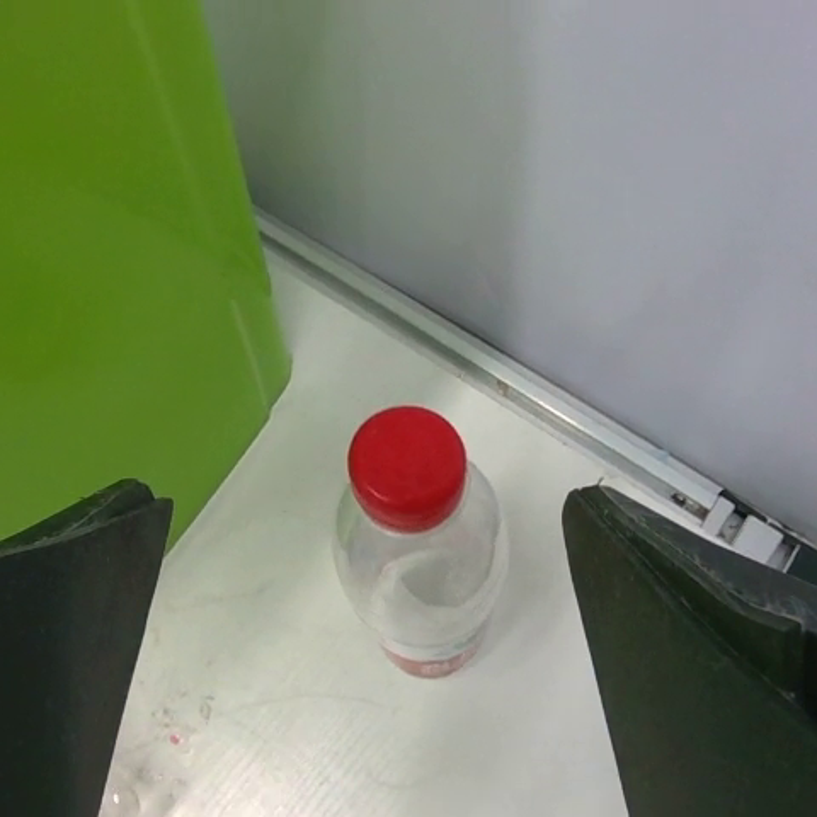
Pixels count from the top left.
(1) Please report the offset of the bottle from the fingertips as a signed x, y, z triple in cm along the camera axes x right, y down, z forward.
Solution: (1.4, 1.1, 4.3)
